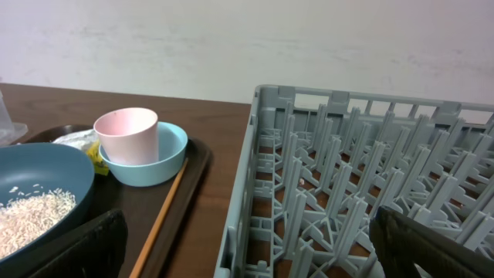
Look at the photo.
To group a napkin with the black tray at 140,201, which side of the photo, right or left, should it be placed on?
left
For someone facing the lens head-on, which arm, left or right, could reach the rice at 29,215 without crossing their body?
right
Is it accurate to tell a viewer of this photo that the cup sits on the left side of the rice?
no
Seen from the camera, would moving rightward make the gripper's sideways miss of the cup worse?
yes
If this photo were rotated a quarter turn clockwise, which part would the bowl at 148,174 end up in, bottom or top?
top
